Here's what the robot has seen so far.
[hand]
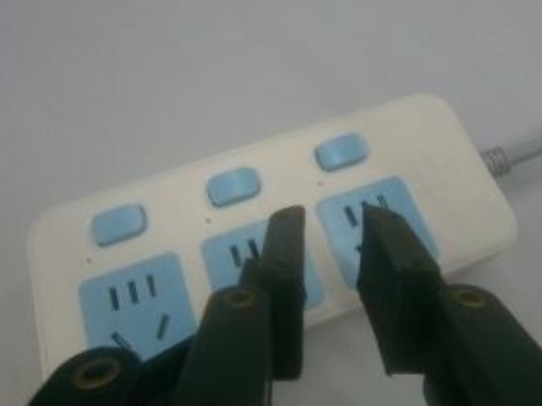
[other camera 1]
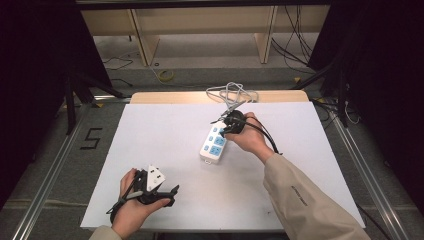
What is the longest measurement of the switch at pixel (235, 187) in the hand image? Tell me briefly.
My estimate is 19mm.
